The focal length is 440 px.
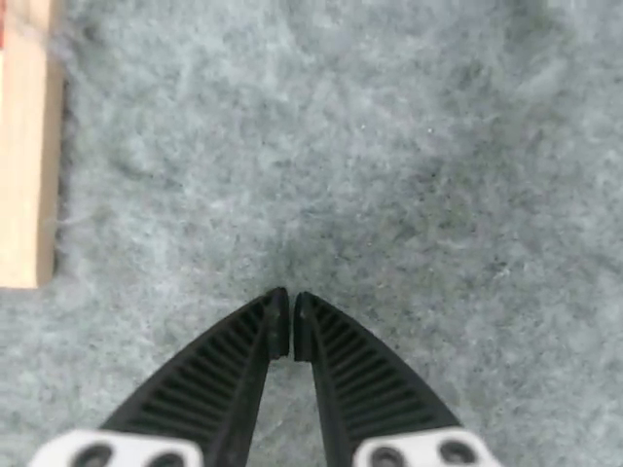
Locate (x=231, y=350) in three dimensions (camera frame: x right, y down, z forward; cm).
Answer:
(-1.7, 2.8, 9.9)

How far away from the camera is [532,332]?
13.2 cm

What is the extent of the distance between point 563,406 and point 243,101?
132 mm

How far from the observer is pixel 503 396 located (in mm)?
135

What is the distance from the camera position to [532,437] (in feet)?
0.450

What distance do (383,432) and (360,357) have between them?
20 mm

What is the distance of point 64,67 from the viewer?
4.37 inches

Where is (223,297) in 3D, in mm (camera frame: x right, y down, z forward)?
(-23, 19, 123)

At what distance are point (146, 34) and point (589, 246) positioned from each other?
13.6cm

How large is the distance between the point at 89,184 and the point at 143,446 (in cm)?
7.1

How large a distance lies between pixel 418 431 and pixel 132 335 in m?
0.081

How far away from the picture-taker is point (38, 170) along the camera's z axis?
10.7 centimetres

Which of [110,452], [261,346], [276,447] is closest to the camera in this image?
[110,452]

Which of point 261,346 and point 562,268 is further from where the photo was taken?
point 562,268

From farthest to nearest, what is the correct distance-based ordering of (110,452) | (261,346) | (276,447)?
(276,447) → (261,346) → (110,452)

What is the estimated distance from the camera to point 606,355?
13.5 centimetres

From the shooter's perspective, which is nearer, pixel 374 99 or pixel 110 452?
pixel 110 452

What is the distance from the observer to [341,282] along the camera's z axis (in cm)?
12.6

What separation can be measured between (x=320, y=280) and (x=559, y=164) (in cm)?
7.5

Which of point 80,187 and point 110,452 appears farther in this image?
point 80,187

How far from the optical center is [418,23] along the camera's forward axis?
118 mm

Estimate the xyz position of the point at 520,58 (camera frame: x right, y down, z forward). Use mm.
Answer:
(58, -46, 121)

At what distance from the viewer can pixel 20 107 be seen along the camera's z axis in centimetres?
10.5
